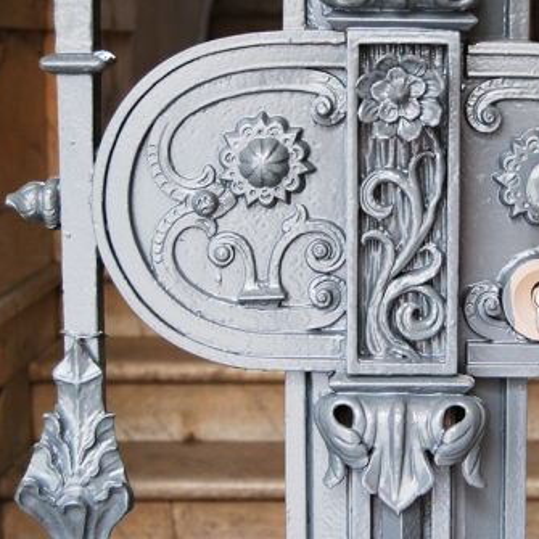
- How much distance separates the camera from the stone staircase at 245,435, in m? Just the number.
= 2.59
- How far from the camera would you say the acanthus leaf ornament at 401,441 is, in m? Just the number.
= 1.25
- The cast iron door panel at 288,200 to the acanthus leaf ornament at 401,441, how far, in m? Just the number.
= 0.18
